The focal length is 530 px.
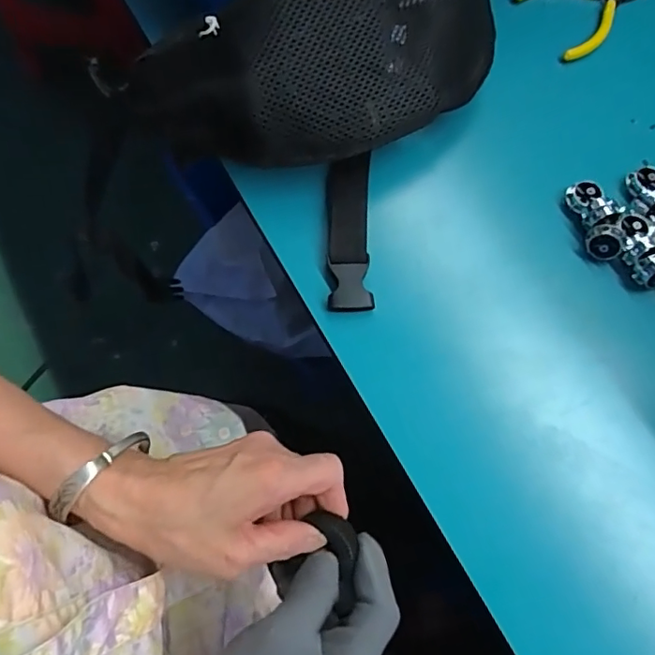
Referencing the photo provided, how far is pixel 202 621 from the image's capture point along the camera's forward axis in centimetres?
34.5

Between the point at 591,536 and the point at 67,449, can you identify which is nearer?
the point at 67,449

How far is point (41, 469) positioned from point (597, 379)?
0.332 m

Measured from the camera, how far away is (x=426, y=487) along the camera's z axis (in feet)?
1.086

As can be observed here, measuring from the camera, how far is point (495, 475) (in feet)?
1.080

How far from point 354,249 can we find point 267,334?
454 mm

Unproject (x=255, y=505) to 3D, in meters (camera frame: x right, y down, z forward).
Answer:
(-0.037, 0.092, 0.276)

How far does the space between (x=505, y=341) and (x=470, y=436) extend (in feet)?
0.225

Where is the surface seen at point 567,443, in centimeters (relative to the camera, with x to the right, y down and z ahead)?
(15.0, 7.2, 33.1)

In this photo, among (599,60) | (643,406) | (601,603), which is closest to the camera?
(601,603)

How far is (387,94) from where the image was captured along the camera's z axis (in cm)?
33.9

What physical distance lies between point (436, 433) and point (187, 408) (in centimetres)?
23.5

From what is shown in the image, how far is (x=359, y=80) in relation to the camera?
0.336 metres

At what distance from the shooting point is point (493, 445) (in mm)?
334

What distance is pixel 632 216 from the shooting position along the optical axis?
36.2 cm

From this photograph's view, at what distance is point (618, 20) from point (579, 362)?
11.61 inches

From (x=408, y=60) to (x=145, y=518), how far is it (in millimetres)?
319

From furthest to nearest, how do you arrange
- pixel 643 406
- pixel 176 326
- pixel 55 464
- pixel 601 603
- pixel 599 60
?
pixel 176 326 → pixel 599 60 → pixel 643 406 → pixel 601 603 → pixel 55 464

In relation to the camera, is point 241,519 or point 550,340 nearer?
point 241,519

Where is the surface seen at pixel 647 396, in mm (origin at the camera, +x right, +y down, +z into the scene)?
(209, 45, 345)

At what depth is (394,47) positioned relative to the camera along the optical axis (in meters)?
0.343

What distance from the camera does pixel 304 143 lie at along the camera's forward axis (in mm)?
334

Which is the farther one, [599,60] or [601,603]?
[599,60]
